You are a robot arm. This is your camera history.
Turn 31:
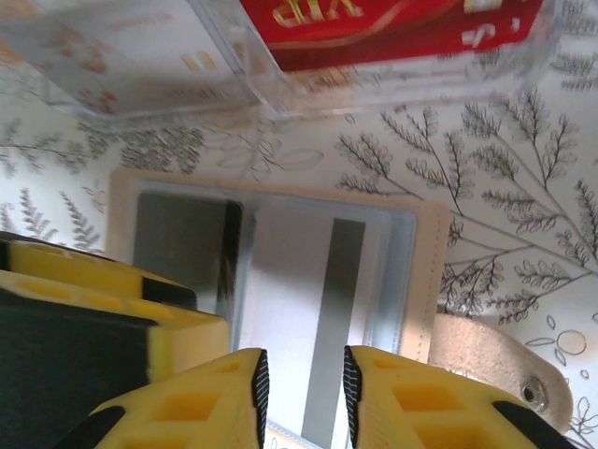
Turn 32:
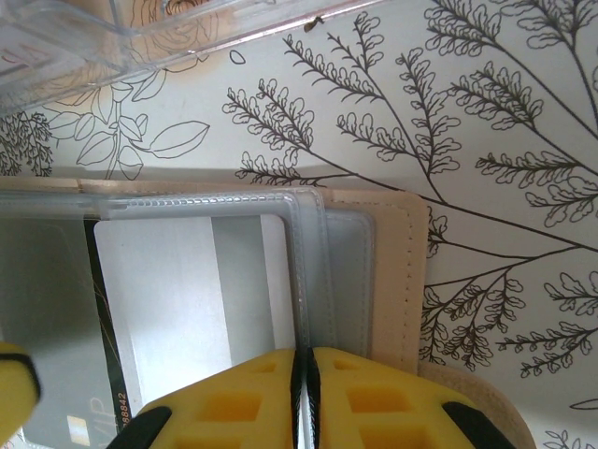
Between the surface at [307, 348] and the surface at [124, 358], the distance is 6 cm.
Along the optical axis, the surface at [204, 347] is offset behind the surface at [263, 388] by 3 cm.
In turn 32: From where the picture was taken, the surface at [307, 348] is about 9 cm away.
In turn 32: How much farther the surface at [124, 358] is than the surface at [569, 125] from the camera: 4 cm.
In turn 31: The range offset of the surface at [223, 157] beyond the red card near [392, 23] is 5 cm.
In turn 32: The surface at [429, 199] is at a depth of 8 cm.
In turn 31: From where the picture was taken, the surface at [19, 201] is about 21 cm away.
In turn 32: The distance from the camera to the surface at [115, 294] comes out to 11 cm.
